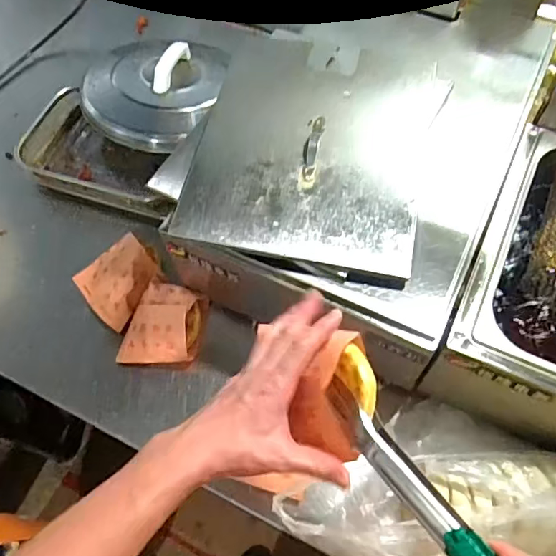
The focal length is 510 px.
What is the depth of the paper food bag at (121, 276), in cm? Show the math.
Endpoints: (91, 309), (155, 258)
Actual size: about 11.9 cm
Apparent size = sqrt((155 - 91)^2 + (309 - 258)^2) = 82 px
Distance = focal length * actual size / apparent size = 510 * 11.9 / 82 = 74.0 cm
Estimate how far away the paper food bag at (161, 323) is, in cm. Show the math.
Endpoints: (116, 362), (207, 302)
Actual size: about 15.1 cm
Apparent size = sqrt((207 - 116)^2 + (362 - 302)^2) = 109 px
Distance = focal length * actual size / apparent size = 510 * 15.1 / 109 = 70.7 cm
